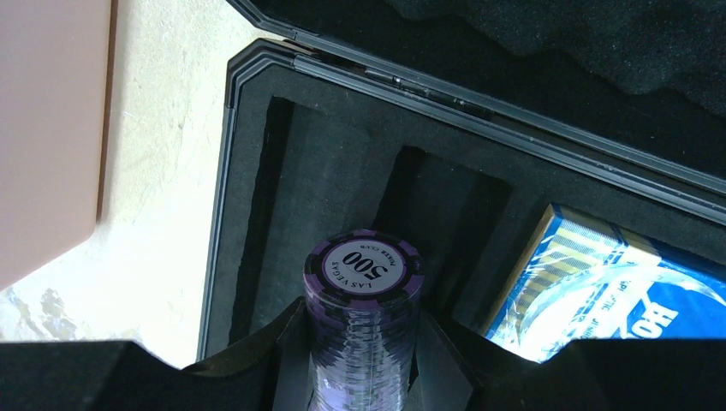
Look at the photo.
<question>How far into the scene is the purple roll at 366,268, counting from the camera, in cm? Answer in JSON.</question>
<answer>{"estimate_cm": 11.5}</answer>
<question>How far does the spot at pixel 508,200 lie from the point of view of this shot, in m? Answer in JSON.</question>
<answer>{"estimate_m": 0.124}</answer>
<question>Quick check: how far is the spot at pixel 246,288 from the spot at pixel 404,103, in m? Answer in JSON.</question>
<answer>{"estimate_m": 0.124}</answer>
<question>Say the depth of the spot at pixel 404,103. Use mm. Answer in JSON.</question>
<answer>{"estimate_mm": 120}</answer>
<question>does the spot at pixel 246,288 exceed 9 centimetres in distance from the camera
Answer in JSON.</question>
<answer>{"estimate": true}</answer>
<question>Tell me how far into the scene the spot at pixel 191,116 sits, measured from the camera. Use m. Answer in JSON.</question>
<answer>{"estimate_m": 0.208}</answer>
